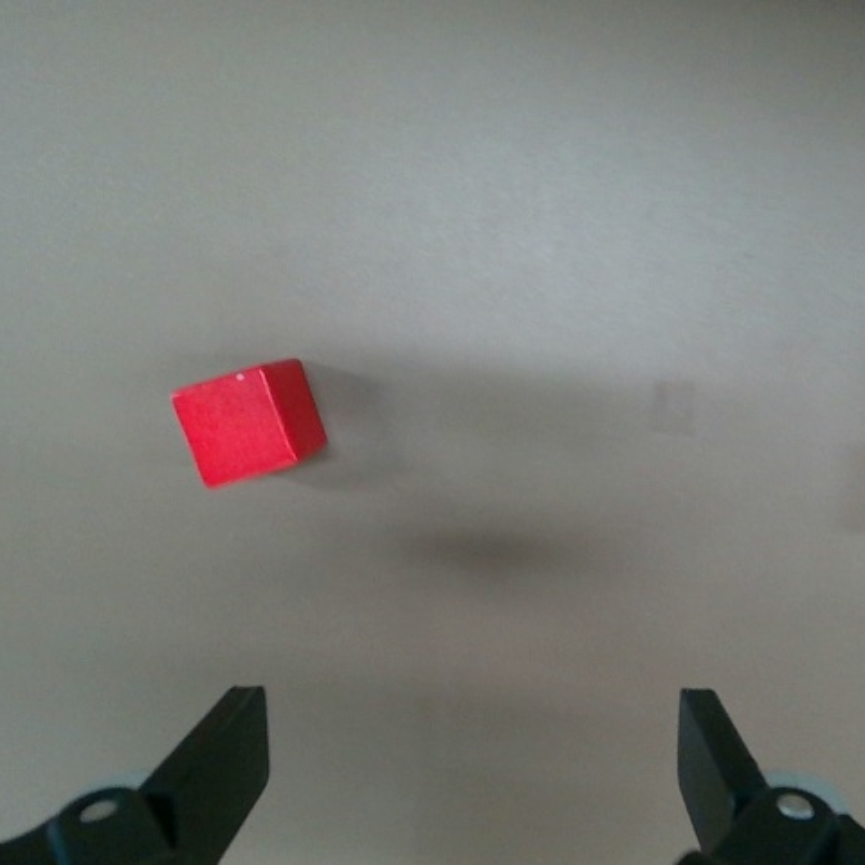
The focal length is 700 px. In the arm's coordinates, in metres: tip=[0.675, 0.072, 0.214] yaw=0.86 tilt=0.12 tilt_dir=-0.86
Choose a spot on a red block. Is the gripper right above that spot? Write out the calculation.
Red block: pixel (251, 422)
Going straight down, the gripper lands at: (507, 469)
Error right in the image: about -0.120 m
Error up in the image: about 0.037 m
Image right, in the arm's axes = (cos(yaw), sin(yaw)) = (cos(0.86), sin(0.86)) = (0.652, 0.758)
Image up, in the arm's axes = (-sin(yaw), cos(yaw)) = (-0.758, 0.652)
Move = error right * image right + error up * image up = -0.120 * (0.652, 0.758) + 0.037 * (-0.758, 0.652) = (-0.106, -0.067) m
Goal = tip + move = (0.675, 0.072) + (-0.106, -0.067) = (0.569, 0.005) m
Length of the move = sqrt((-0.106)^2 + (-0.067)^2) = 0.125 m
Lined up (within 0.02 m)? 0.125 >= 0.02, so no
